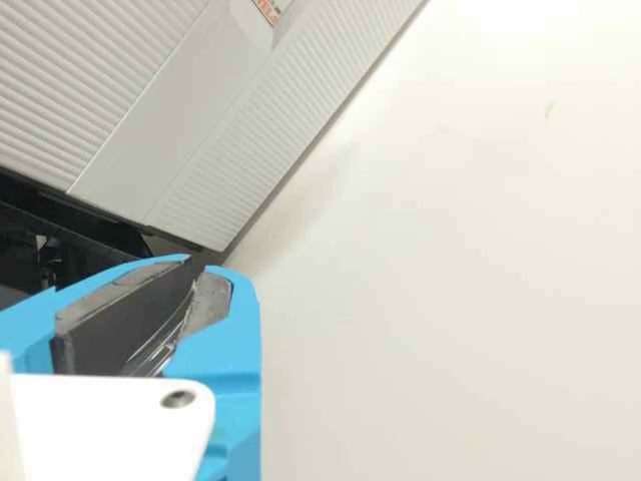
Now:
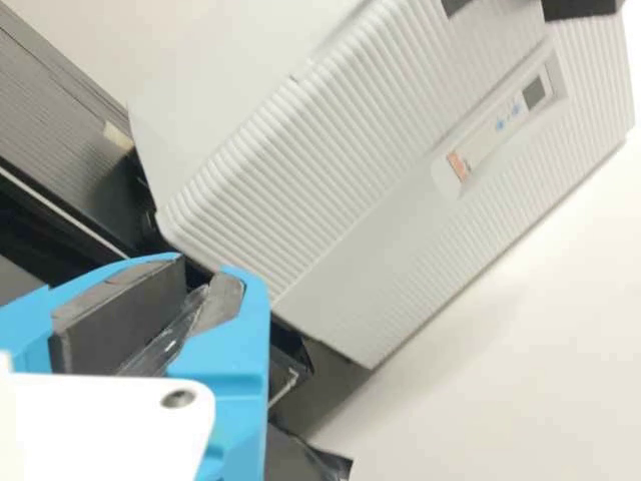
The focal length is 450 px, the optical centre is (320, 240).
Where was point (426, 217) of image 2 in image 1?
[241, 72]
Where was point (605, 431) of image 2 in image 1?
[427, 260]
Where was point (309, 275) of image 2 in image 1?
[112, 149]
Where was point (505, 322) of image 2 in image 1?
[342, 179]
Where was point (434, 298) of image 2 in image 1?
[273, 167]
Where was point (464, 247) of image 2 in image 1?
[293, 106]
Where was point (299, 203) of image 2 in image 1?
[69, 57]
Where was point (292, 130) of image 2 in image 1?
out of view
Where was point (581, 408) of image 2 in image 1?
[407, 244]
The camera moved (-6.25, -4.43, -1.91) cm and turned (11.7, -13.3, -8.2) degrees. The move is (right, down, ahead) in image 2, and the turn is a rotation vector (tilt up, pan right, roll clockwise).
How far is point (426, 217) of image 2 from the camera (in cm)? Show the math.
Same point in image 1: (241, 72)
Lens distortion: small
With the camera's turn undone = (241, 72) rotated by (-11.7, 13.3, 8.2) degrees = (365, 170)
Shift in x = 365 − 426 = -61 px
Pixels from centre = 365 − 320 = 45 px
Depth = (focal length × move right − pixels from centre × move ahead) ÷ shift = (450 × (-6.25) − 45 × (-1.91)) ÷ (-61) = (-2812.5 − (-85.95)) ÷ (-61) = -2726.55 ÷ (-61) = 44.7 cm
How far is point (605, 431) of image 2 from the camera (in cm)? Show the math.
Same point in image 1: (427, 260)
Lens distortion: small
With the camera's turn undone = (427, 260) rotated by (-11.7, 13.3, 8.2) degrees = (541, 386)
Shift in x = 541 − 605 = -64 px
Pixels from centre = 541 − 320 = 221 px
Depth = (focal length × move right − pixels from centre × move ahead) ÷ shift = (450 × (-6.25) − 221 × (-1.91)) ÷ (-64) = (-2812.5 − (-422.11)) ÷ (-64) = -2390.39 ÷ (-64) = 37.3 cm
